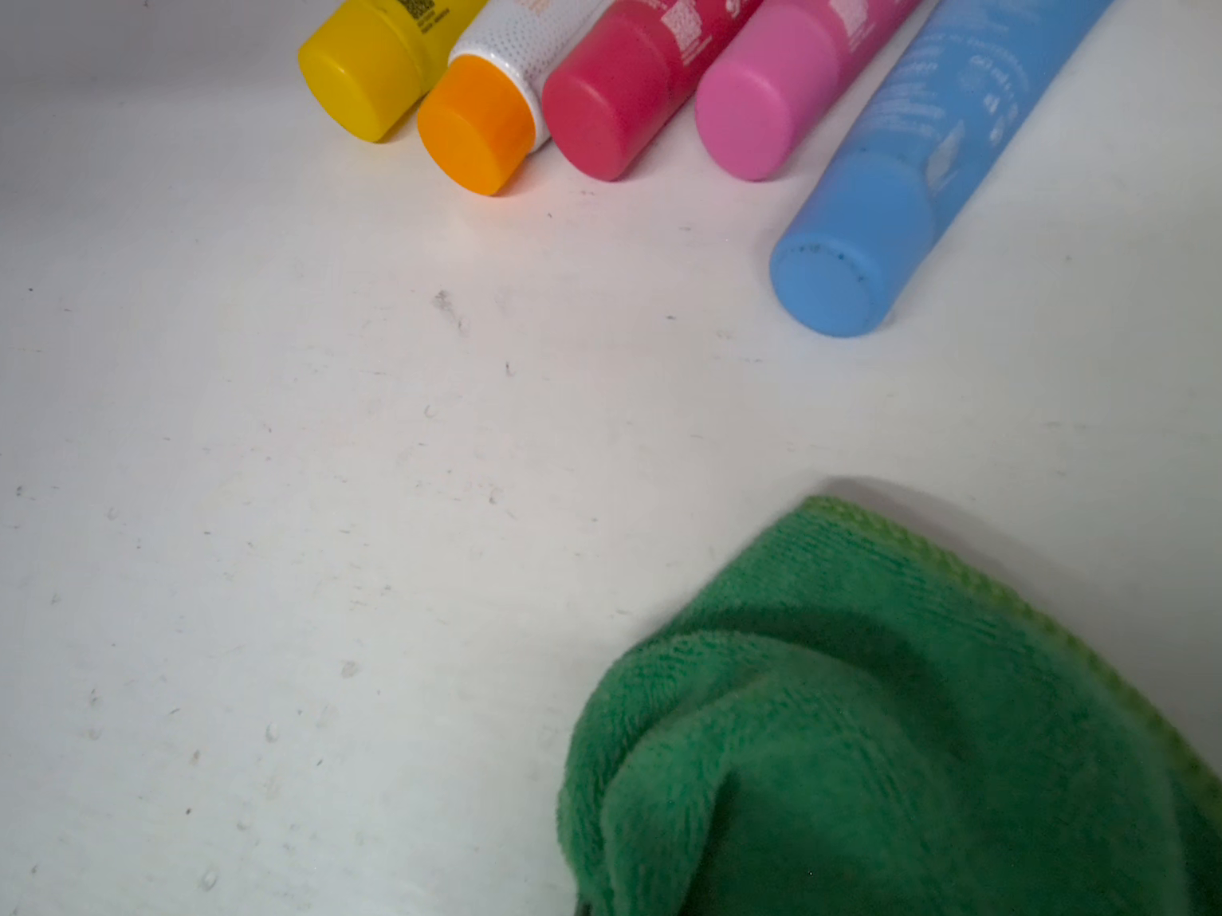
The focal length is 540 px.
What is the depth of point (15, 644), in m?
0.137
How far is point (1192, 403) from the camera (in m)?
0.108
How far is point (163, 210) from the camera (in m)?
0.178
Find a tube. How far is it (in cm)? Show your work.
Pixel: (974, 71)
Edge pixels: (870, 100), (981, 179)
Size in pixels = √((981 - 870)² + (179 - 100)²) = 136 px
Physical size ≈ 2.9 cm
Depth = focal length · physical size / size in pixels = 540 · 2.9 / 136 = 11.5 cm
